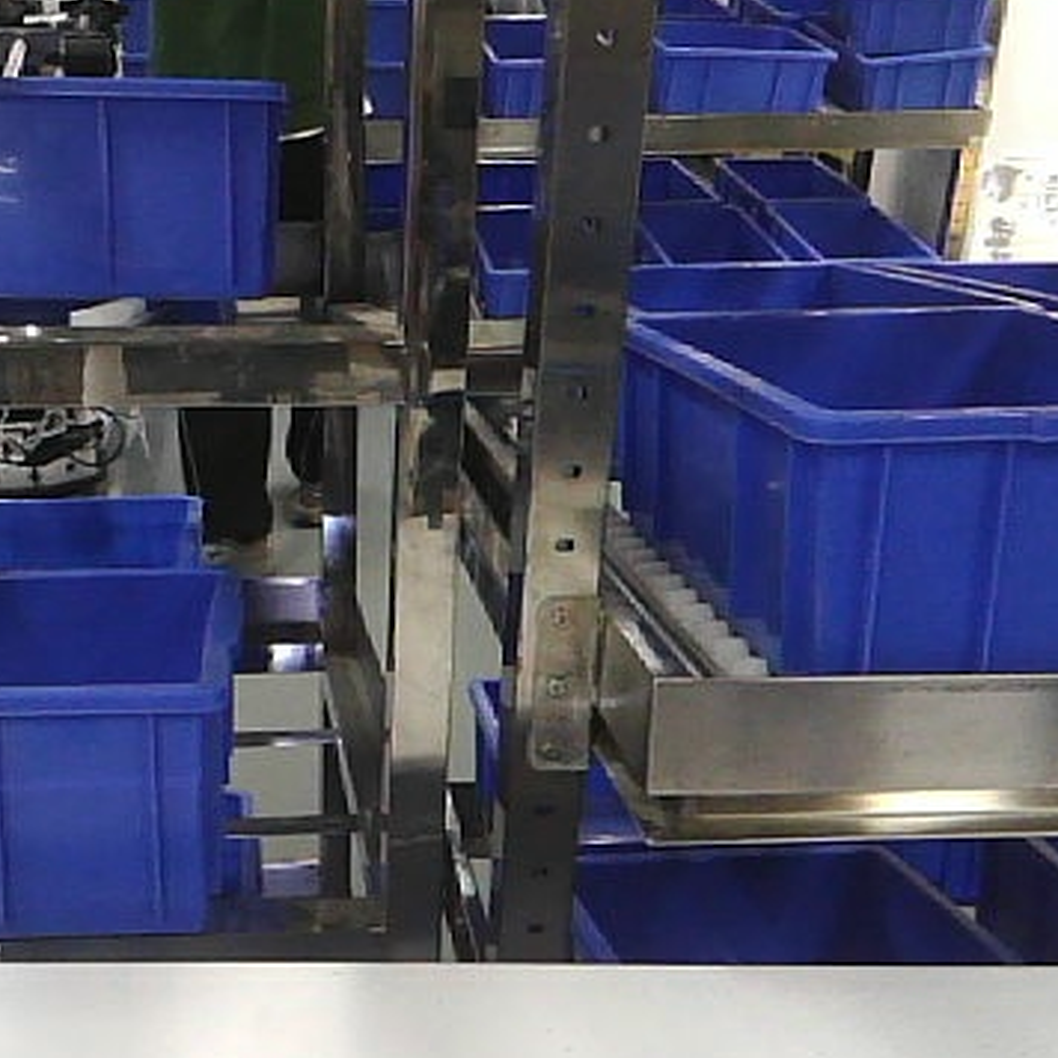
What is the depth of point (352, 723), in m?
1.444
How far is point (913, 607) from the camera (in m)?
0.819
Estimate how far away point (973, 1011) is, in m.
0.829
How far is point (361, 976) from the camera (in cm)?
84.8
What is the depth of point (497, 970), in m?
0.851
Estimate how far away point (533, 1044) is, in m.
0.806
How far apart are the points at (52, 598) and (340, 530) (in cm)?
57.0
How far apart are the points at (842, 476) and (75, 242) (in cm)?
67.0
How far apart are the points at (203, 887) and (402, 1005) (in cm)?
18.1
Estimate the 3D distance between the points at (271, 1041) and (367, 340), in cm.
39.6
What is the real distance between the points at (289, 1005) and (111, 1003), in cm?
10.2
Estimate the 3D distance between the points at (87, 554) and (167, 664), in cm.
44.6
